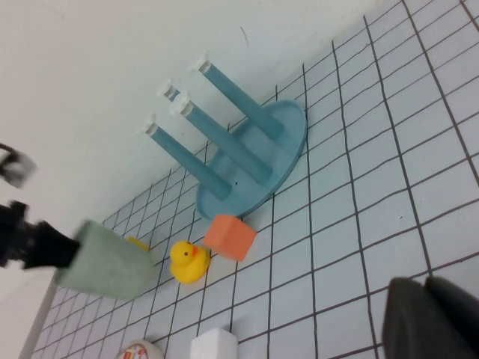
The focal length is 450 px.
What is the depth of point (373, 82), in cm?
43.2
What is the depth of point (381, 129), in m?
0.387
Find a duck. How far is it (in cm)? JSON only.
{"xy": [190, 258], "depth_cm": 44.3}
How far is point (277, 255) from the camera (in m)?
0.392
